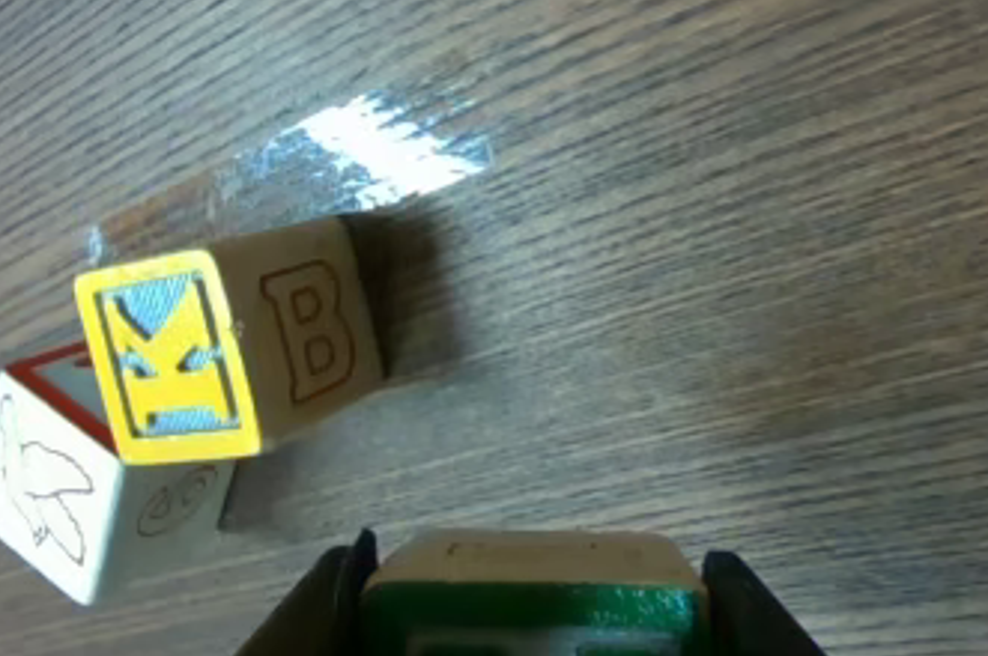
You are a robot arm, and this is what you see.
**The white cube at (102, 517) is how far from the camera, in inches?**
5.9

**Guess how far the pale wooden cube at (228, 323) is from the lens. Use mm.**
130

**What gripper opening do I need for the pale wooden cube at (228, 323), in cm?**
2.8

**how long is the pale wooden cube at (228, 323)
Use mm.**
41

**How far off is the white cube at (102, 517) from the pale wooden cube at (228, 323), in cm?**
4.5

